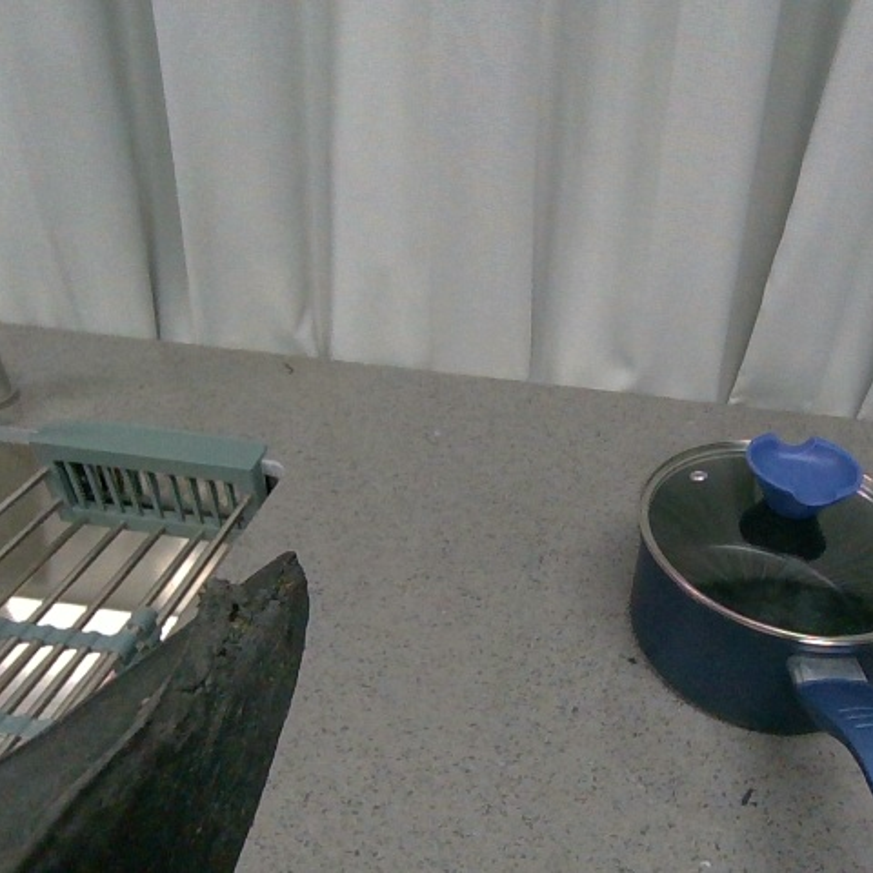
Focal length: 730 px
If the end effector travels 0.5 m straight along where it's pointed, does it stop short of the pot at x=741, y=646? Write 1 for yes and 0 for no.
0

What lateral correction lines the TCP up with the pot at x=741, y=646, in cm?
9.2 cm right

